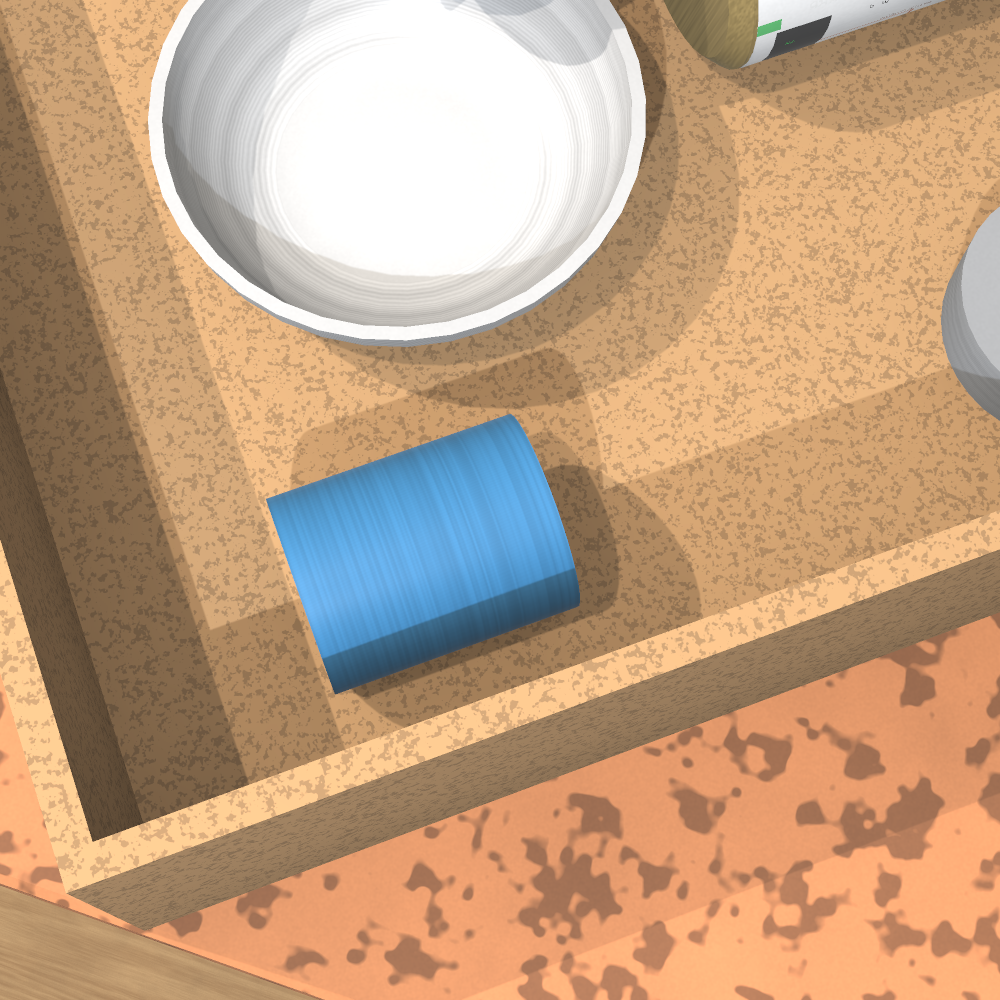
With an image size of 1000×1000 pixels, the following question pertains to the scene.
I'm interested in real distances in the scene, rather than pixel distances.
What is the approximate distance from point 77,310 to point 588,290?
4.50 inches

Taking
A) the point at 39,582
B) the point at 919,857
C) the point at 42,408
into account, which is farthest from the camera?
the point at 42,408

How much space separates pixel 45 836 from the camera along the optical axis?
38.8 centimetres

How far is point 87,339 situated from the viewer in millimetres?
418

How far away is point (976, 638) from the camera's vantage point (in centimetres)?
40.2

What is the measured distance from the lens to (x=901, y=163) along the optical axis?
43.3 cm

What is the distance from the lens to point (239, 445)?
1.348 feet

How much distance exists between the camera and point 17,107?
43.6cm

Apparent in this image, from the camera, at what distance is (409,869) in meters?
0.387

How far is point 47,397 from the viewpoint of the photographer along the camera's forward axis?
414mm

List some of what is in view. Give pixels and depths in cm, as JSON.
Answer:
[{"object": "bowl", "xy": [396, 155], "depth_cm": 42.8}]

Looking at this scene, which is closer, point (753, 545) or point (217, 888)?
point (217, 888)

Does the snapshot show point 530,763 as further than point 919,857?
No

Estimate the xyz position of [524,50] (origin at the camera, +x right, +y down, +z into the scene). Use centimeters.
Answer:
(0.6, -10.3, 43.0)

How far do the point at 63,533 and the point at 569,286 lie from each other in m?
0.124

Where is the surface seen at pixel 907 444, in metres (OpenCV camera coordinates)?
(0.089, -0.012, 0.412)

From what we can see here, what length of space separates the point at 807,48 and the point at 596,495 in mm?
122

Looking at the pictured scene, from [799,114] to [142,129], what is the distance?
152mm
